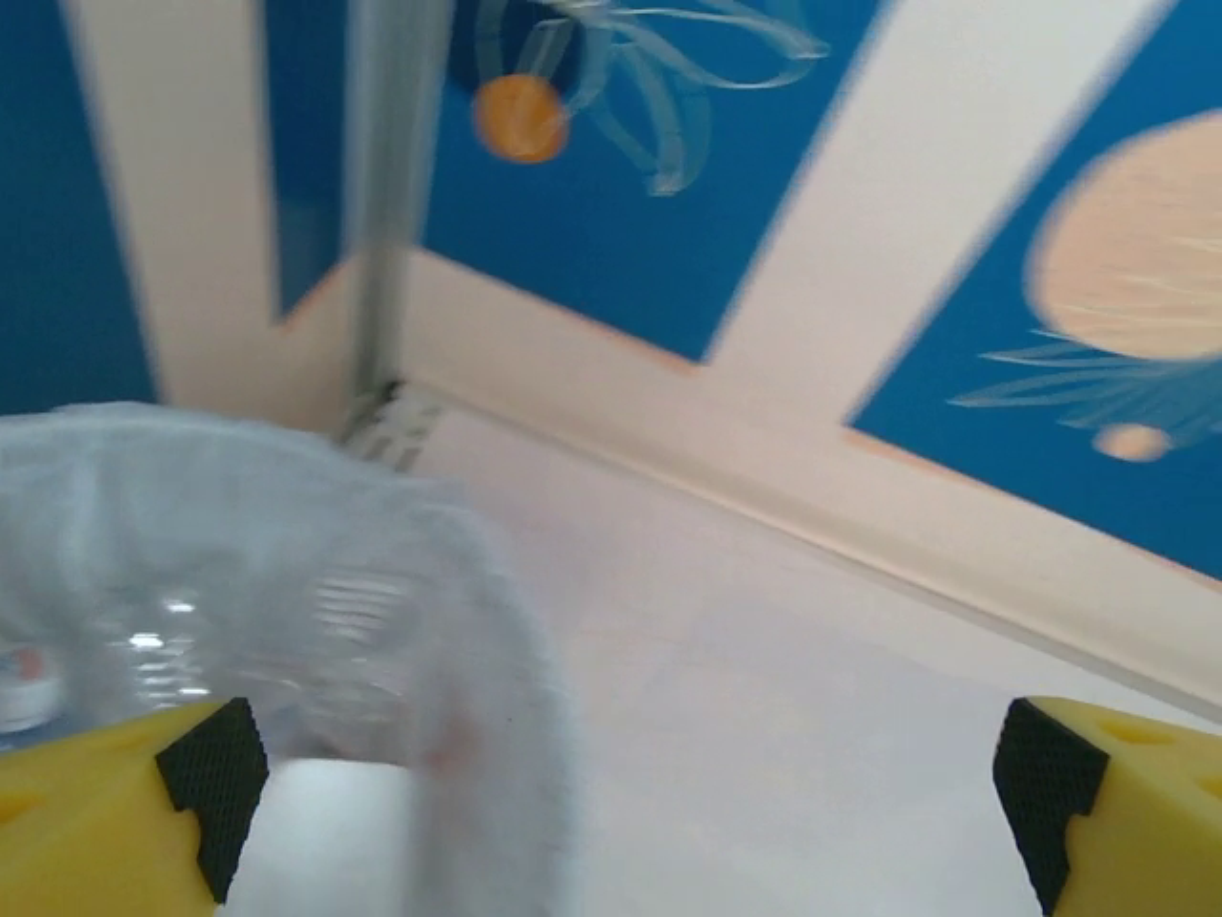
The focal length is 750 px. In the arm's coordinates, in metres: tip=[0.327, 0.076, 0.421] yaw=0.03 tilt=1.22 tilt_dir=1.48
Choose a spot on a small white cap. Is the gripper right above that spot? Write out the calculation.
Small white cap: at (31, 686)
Spot straight below the gripper: below the picture
Offset right in the picture ≈ -0.161 m
Offset up in the picture ≈ 0.088 m
Picture right, in the arm's axes = (cos(yaw), sin(yaw)) = (cos(0.03), sin(0.03)) = (1.000, 0.030)
Picture up, in the arm's axes = (-sin(yaw), cos(yaw)) = (-0.030, 1.000)
Move = offset right × picture right + offset up × picture up = -0.161 × (1.000, 0.030) + 0.088 × (-0.030, 1.000) = (-0.164, 0.083) m
New position = tip + move = (0.327, 0.076) + (-0.164, 0.083) = (0.163, 0.159) m
Length of the move = √((-0.164)² + 0.083²) = 0.184 m
Lined up (within 0.02 m)? 0.184 ≥ 0.02, so no
